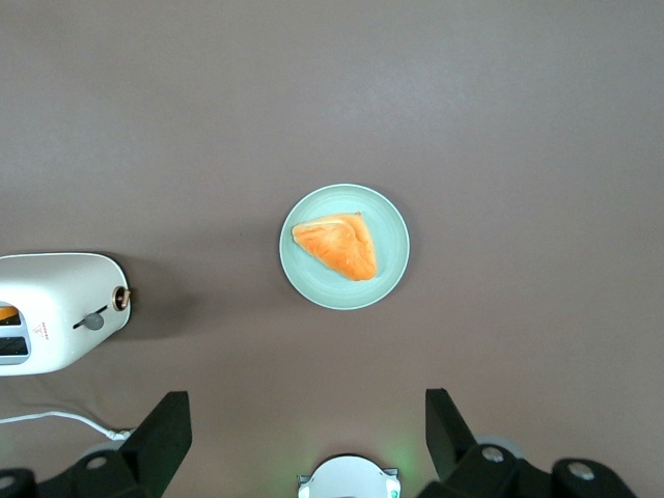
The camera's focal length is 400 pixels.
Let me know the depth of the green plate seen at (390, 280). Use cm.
63.5
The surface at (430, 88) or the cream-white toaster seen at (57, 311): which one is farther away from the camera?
surface at (430, 88)
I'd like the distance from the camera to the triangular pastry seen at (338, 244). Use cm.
59.3
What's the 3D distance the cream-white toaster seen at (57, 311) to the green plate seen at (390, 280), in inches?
18.1
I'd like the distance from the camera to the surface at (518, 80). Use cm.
57.8
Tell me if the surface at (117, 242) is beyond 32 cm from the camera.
yes
